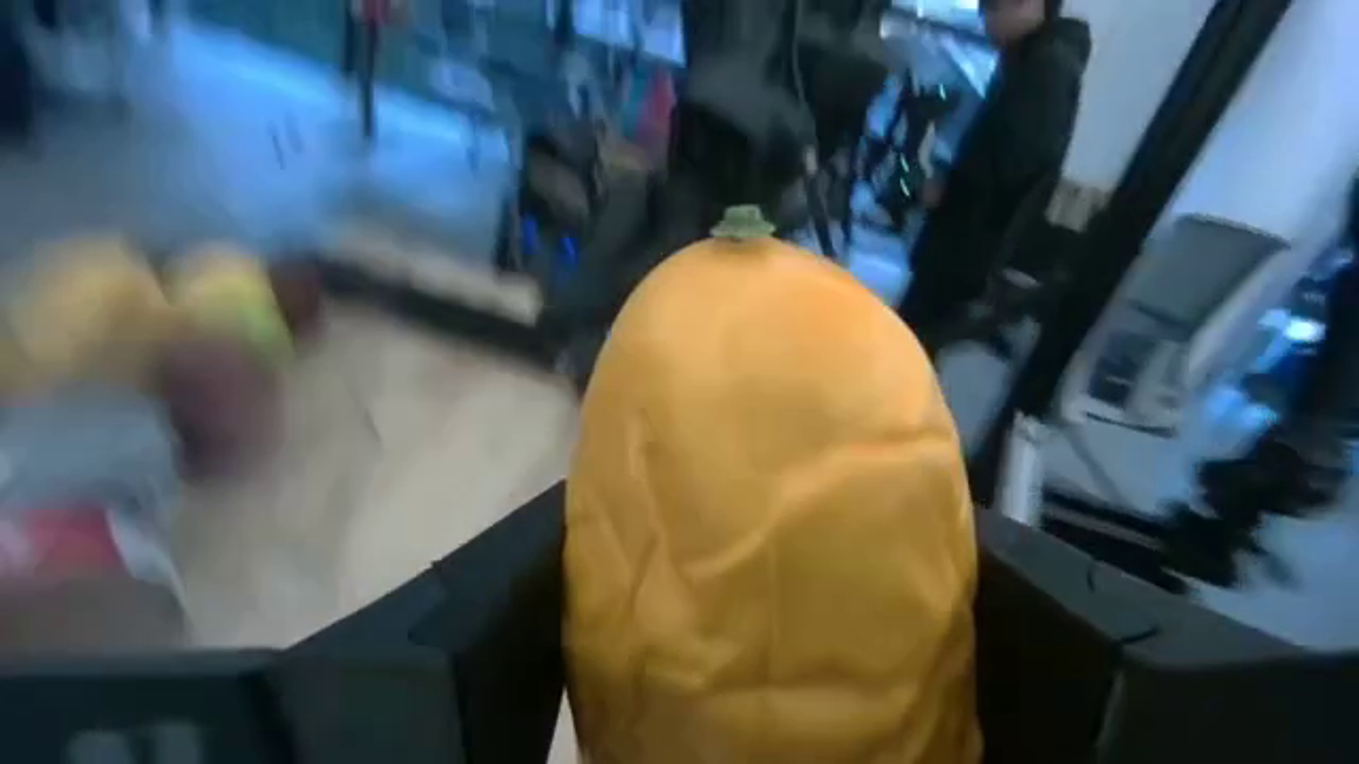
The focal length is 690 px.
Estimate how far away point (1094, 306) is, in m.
0.57
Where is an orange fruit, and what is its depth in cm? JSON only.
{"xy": [767, 489], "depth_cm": 7.1}
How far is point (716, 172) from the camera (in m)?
0.32
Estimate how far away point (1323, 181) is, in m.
2.80
